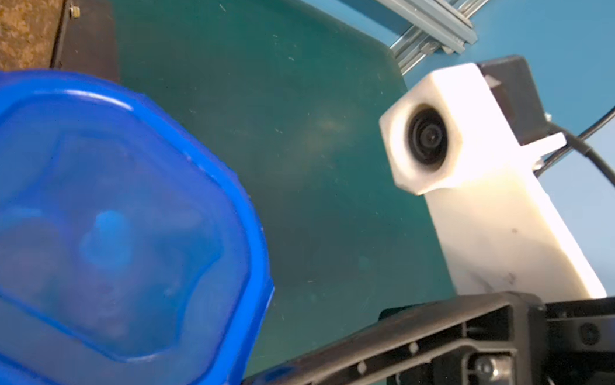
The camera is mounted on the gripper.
- how far between the point at (28,16) and the point at (489,270)
I need it in inches. Round it. Answer in a sentence.
- The point at (28,16) and the point at (489,270) are 9 inches apart.
- Depth estimate for the point at (329,48), please. I need it in inches. Round it. Answer in a sentence.
- From the viewpoint of this photo, the point at (329,48) is 19 inches away.
- In this picture, how far from the camera is the point at (256,235) (inches)? Round it. Answer in a sentence.
- In camera coordinates, the point at (256,235) has a depth of 4 inches.
- Tell me how far into the scene the point at (533,6) sits, measured from the camera. I need it in inches. Round it. Answer in a sentence.
- From where the picture was taken, the point at (533,6) is about 21 inches away.
- Is the point at (32,177) nearer than 6.2 inches to the camera or not?
- yes
- So how far away from us is the point at (489,270) in this picture (inches)? Round it. Answer in a sentence.
- Looking through the camera, the point at (489,270) is about 5 inches away.
